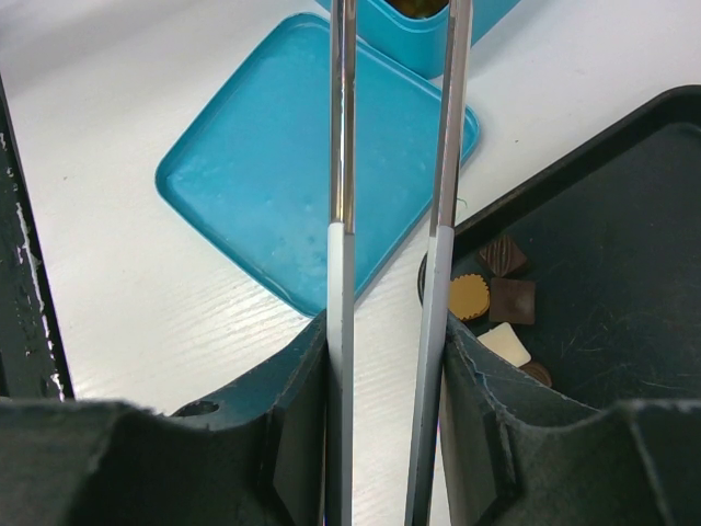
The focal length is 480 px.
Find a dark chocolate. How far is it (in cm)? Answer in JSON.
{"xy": [510, 290], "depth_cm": 29.1}
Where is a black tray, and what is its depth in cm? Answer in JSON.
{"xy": [681, 229], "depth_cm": 30.3}
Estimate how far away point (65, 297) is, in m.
0.35
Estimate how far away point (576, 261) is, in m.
0.31
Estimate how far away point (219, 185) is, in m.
0.35
